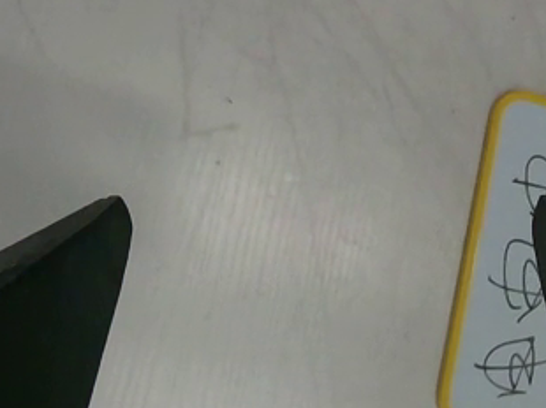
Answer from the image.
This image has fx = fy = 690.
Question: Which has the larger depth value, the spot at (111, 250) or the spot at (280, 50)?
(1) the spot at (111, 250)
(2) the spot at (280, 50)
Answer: 2

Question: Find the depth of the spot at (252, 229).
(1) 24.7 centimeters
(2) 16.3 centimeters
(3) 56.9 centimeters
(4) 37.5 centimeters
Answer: 4

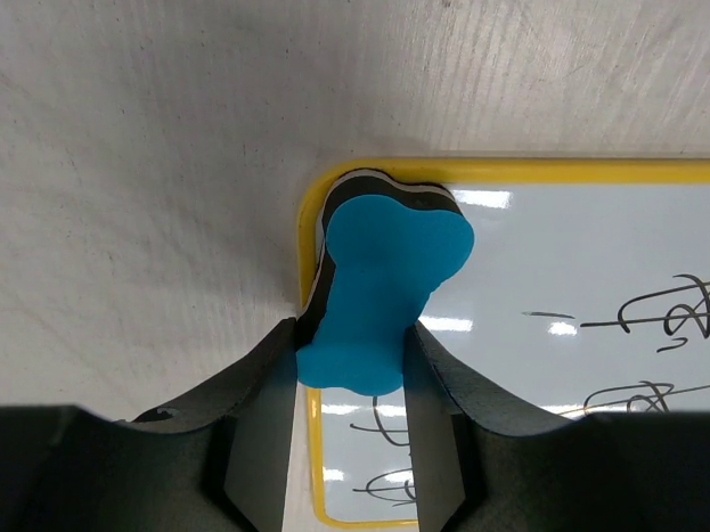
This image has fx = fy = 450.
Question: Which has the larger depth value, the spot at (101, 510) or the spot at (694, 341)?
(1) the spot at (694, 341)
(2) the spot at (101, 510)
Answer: 1

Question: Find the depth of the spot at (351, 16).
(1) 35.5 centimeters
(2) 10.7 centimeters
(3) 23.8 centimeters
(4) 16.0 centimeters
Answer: 2

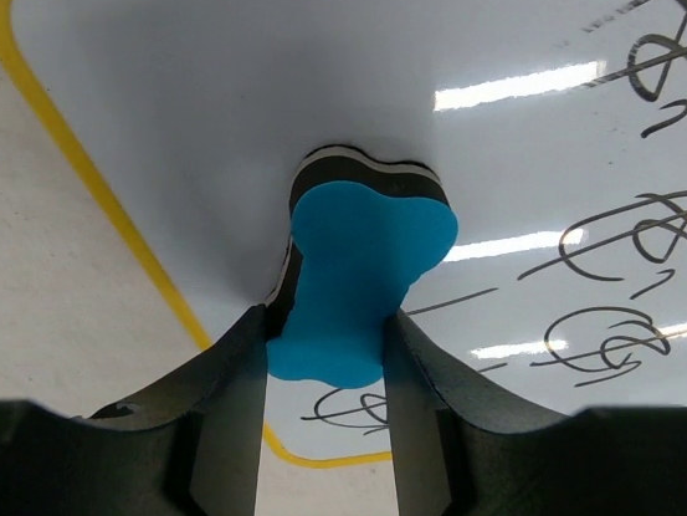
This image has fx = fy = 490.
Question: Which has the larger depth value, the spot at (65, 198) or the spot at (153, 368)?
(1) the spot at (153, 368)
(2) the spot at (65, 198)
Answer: 1

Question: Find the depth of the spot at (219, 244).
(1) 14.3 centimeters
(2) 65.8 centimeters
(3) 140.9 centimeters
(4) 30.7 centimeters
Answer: 1

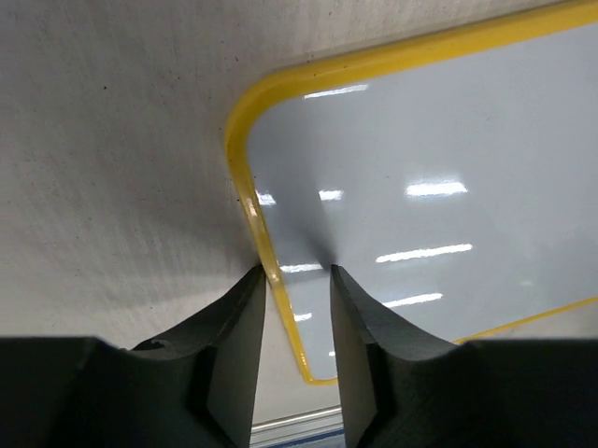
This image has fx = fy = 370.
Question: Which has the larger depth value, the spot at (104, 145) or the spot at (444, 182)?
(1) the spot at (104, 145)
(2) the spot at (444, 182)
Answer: 2

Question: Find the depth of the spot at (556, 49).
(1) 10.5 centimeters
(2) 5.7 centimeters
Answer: 1

